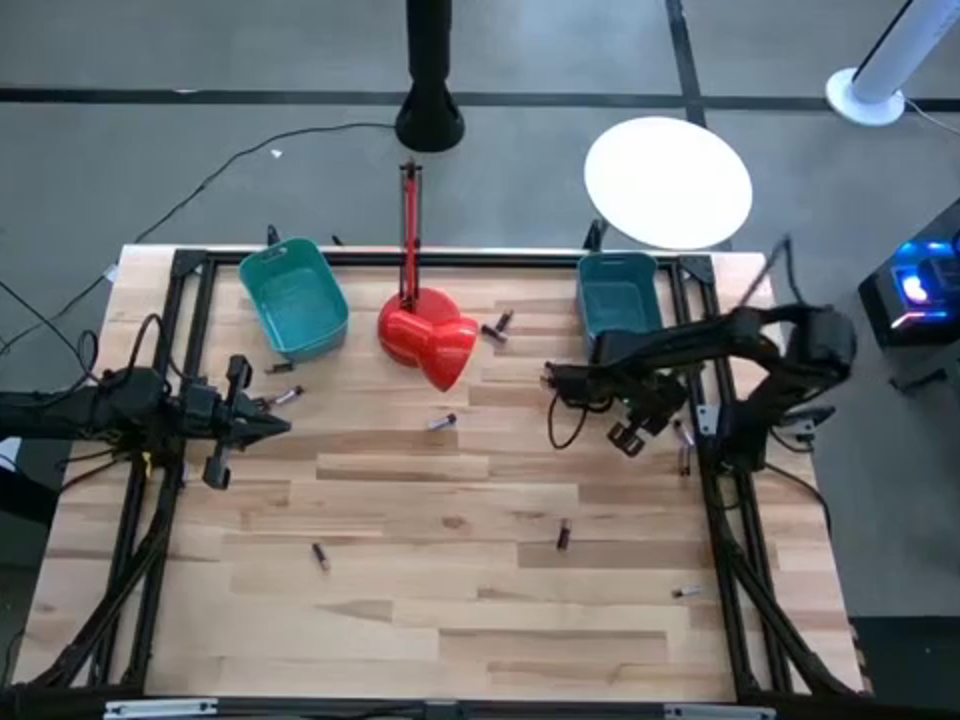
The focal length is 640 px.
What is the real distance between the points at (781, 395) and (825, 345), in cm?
11.9
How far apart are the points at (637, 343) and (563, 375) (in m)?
0.151
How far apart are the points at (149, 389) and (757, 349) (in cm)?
71.3
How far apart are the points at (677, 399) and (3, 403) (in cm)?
97.0
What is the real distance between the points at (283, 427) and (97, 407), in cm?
25.1
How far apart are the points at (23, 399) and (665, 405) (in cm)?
91.3
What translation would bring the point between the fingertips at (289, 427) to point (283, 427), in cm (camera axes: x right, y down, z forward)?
-0.7, -0.1, -0.6
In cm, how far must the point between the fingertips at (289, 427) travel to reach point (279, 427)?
1.4
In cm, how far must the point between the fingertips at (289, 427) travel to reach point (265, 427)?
3.2
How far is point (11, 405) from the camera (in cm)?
87.0
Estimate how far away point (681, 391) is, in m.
0.975
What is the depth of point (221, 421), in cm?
87.3
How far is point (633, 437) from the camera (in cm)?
97.0
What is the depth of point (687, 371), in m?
0.946
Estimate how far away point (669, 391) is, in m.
0.968
